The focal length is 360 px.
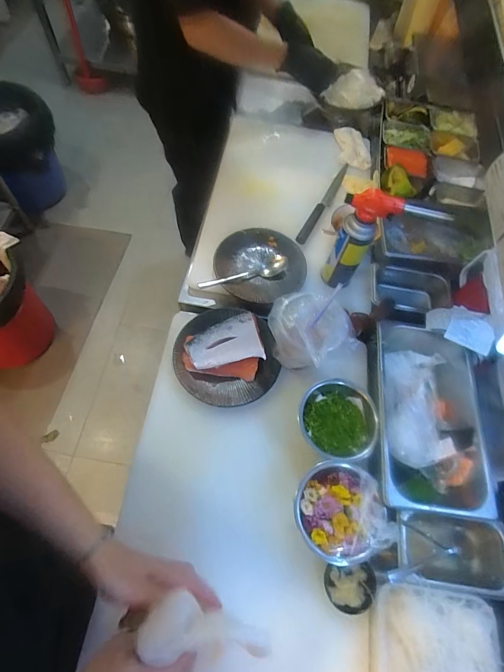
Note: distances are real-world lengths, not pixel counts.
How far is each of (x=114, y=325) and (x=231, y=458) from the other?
1.231 meters

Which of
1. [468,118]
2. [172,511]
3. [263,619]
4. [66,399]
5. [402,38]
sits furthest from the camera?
[66,399]

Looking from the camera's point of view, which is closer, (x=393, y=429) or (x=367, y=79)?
(x=393, y=429)

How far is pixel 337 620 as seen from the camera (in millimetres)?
501

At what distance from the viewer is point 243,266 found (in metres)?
0.774

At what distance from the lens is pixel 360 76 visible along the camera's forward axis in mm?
1044

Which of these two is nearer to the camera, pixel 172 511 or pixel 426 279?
pixel 172 511

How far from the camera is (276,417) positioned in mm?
633

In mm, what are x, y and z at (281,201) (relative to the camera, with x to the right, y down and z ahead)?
(91, -412, 1095)

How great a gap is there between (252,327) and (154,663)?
47.0 centimetres

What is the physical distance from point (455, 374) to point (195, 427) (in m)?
0.508

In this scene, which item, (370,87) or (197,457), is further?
(370,87)

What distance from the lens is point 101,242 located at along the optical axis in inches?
71.68

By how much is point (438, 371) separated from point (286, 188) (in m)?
0.662

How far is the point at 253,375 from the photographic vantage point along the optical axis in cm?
65.8

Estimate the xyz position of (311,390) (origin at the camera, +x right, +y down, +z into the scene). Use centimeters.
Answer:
(10.4, 9.5, 62.3)

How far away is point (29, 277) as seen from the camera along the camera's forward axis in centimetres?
169.5

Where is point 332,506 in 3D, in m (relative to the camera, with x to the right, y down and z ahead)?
(0.120, 0.255, 0.534)

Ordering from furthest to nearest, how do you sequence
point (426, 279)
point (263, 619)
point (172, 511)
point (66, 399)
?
point (66, 399)
point (426, 279)
point (172, 511)
point (263, 619)

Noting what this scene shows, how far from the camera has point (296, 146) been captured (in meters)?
0.996

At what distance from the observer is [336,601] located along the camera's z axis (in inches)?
20.33

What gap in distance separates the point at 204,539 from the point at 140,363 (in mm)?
1118

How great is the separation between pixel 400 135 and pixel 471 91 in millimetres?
218
